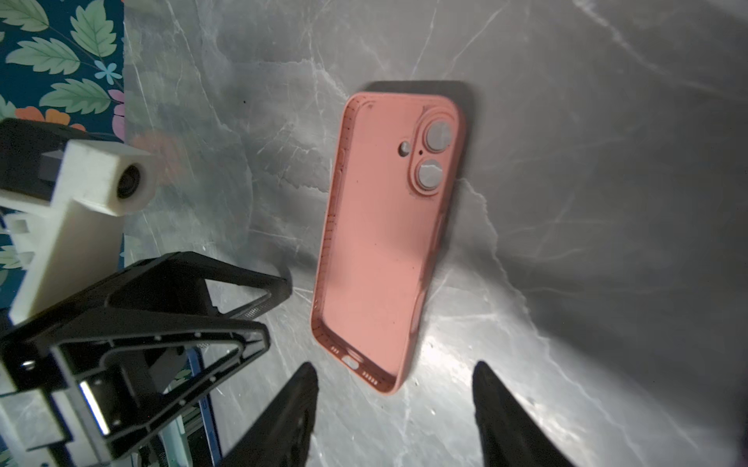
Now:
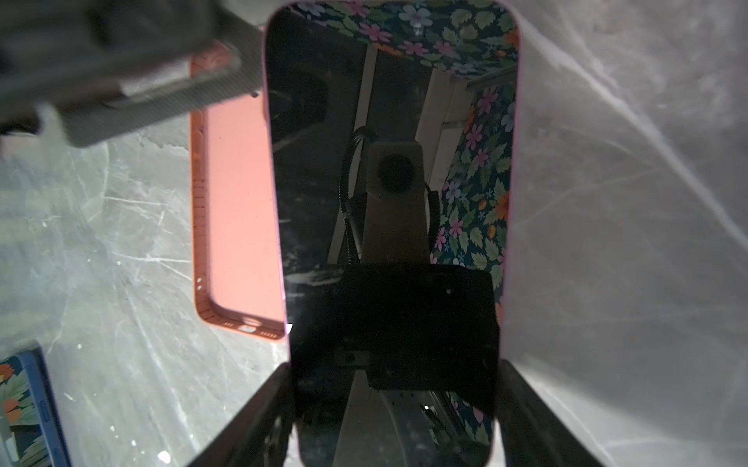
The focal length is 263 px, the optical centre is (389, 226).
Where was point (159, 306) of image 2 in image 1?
[293, 330]
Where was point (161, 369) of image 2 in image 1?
hidden
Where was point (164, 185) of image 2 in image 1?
[299, 222]
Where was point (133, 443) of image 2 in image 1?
hidden
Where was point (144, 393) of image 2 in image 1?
hidden
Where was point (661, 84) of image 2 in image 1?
out of view
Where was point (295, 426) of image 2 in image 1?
out of view
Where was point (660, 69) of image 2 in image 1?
out of view
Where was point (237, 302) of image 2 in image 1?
[368, 341]
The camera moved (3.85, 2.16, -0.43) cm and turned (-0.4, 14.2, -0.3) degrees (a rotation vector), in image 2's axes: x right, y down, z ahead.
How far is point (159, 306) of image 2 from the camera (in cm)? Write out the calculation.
In image 1: (293, 330)
Lens distortion: small
Corrected for the turn = (293, 330) rotated by (0.4, -14.2, 0.3) degrees = (210, 341)
Shift in x = 210 - 159 = 51 px
Pixels from centre = 210 - 389 = -179 px
Depth = (focal length × move right - pixels from centre × move ahead) / shift = (263 × 3.85 - (-179) × (-0.43)) / 51 = (1012.55 - 76.97) / 51 = 935.58 / 51 = 18.3 cm
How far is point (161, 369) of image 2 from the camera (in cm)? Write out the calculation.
In image 1: hidden, so can't triangulate
Depth by eye ≈ 18.4 cm
